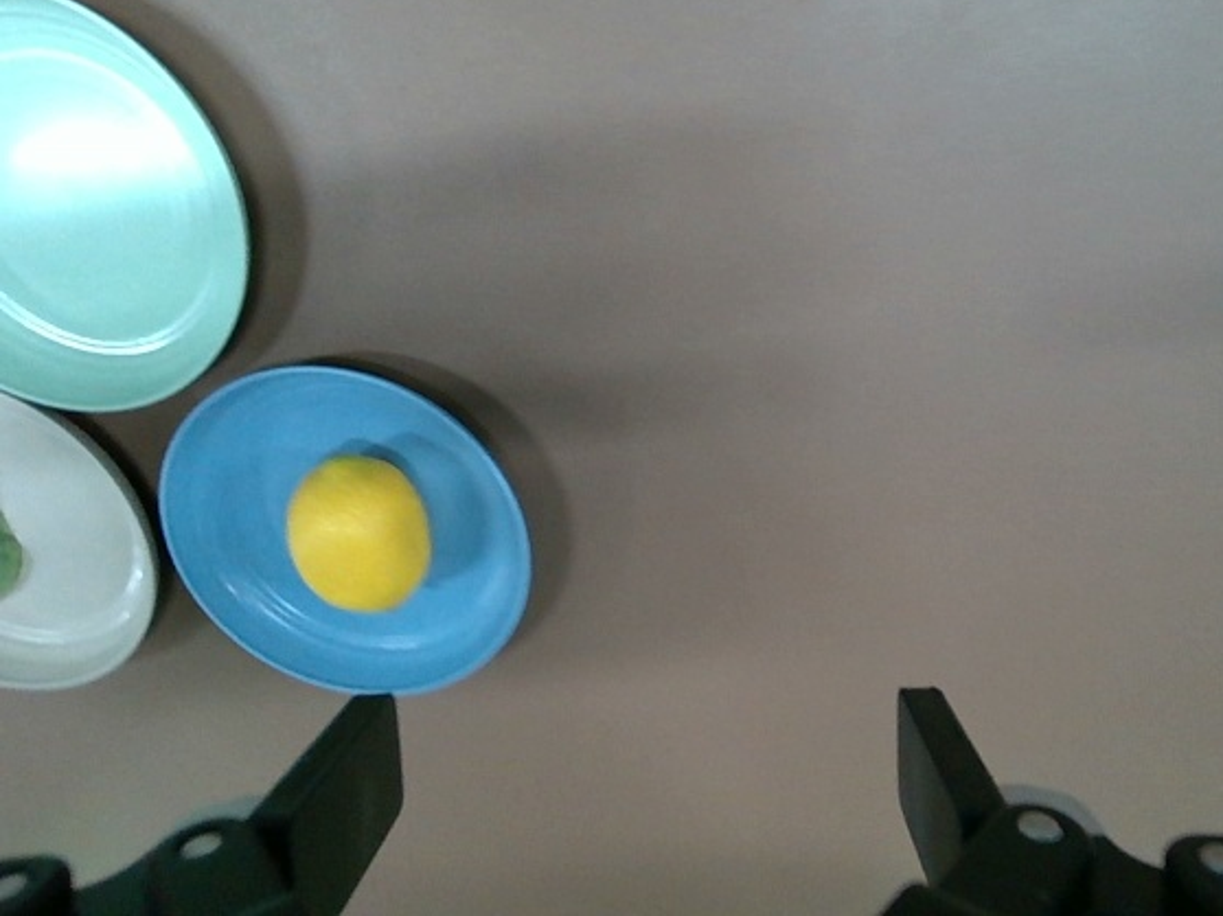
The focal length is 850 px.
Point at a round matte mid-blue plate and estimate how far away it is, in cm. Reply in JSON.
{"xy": [250, 443], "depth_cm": 43.6}
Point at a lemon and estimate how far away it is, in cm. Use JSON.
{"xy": [358, 520], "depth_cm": 39.1}
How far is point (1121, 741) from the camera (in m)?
0.472
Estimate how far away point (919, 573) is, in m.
0.444
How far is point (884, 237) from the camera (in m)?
0.382
